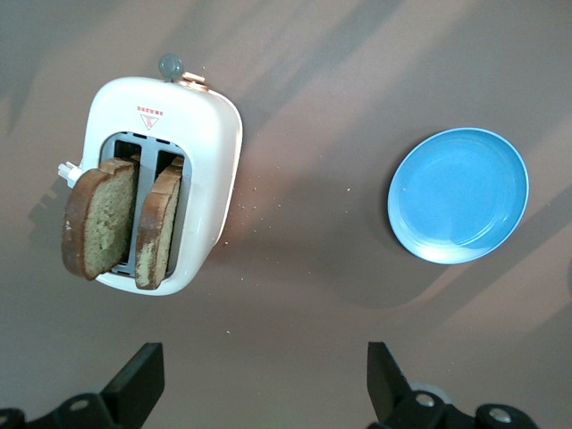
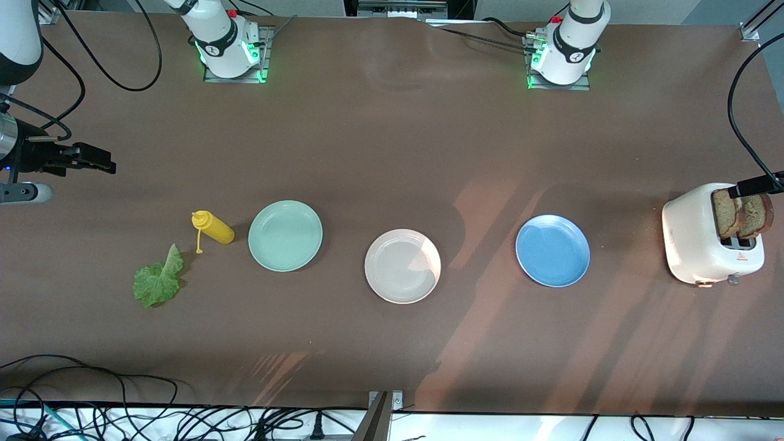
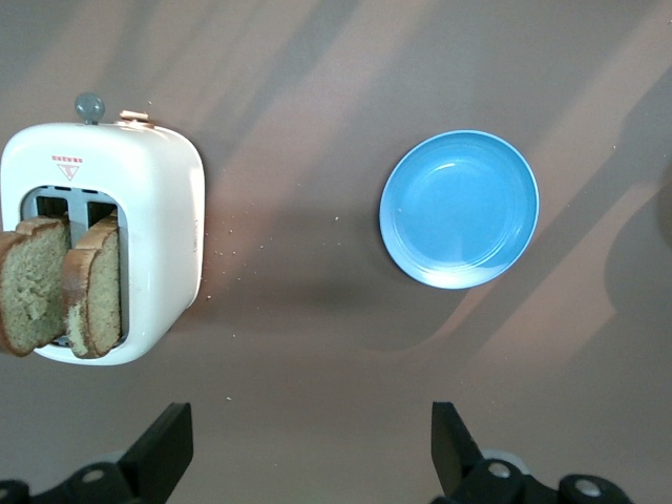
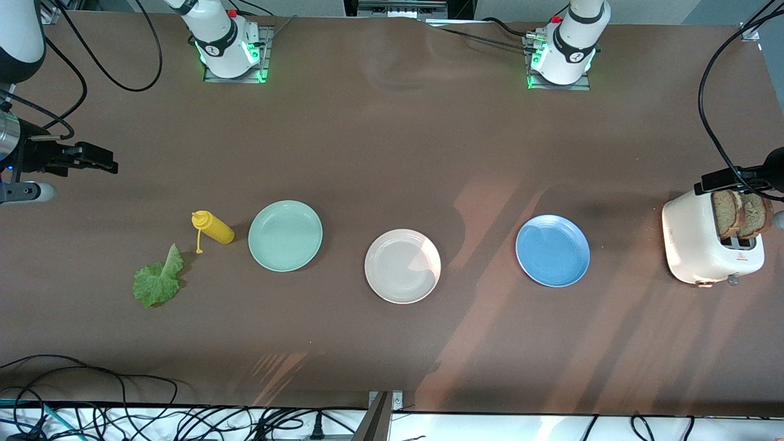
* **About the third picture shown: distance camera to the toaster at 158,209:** 36.0 centimetres
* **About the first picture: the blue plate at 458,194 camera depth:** 50.6 centimetres
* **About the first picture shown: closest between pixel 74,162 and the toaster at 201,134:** The toaster at 201,134
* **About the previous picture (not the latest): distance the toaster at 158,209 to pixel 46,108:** 24.5 centimetres
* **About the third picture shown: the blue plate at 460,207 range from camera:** 52.1 centimetres
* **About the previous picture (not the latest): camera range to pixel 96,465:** 10.6 centimetres
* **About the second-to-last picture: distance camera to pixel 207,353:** 56.4 centimetres
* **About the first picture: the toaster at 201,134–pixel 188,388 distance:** 48.1 centimetres
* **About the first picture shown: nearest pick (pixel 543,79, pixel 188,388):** Pixel 543,79
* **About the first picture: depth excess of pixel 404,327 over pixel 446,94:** 10.8 centimetres
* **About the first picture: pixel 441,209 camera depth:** 51.3 centimetres
